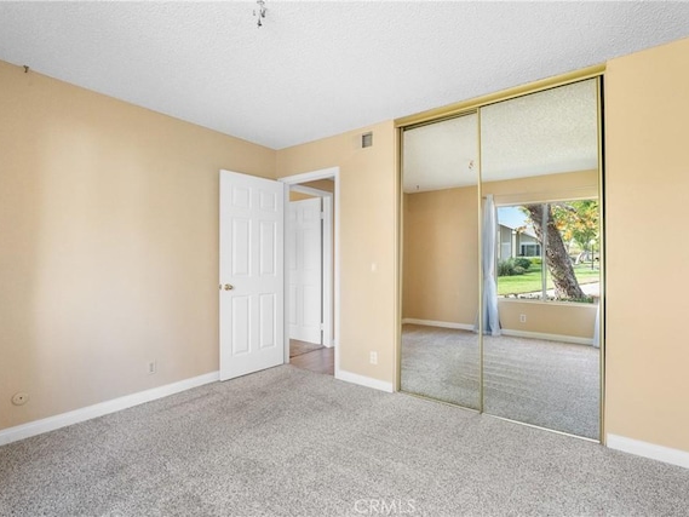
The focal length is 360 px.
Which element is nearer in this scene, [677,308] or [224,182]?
[677,308]

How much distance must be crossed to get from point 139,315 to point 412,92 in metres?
2.98

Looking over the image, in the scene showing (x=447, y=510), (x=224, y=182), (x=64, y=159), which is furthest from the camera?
(x=224, y=182)

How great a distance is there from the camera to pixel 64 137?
2726 mm

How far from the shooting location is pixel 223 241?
12.2 feet

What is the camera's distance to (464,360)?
374 cm

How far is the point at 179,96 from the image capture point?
9.69ft

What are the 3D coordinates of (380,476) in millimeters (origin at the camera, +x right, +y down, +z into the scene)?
(209, 1254, 2073)

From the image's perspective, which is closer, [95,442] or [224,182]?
[95,442]

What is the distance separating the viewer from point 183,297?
3.48 metres

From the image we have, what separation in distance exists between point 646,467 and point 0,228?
4.38m

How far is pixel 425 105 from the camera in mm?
3144

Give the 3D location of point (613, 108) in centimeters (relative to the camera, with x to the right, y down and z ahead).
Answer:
(179, -100, 241)

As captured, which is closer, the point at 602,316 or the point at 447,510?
the point at 447,510

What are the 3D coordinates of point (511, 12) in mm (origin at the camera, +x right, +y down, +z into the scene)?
(908, -1336, 1962)

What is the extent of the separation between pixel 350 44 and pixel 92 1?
1.40 metres

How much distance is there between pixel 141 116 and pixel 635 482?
4.40 m

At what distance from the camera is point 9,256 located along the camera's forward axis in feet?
8.03

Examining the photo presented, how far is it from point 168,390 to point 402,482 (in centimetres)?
237

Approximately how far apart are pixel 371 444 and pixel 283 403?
994mm

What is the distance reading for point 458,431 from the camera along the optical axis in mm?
2633

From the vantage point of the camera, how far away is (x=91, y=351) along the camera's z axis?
9.34ft

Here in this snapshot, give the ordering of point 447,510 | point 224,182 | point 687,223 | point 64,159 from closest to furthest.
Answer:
1. point 447,510
2. point 687,223
3. point 64,159
4. point 224,182
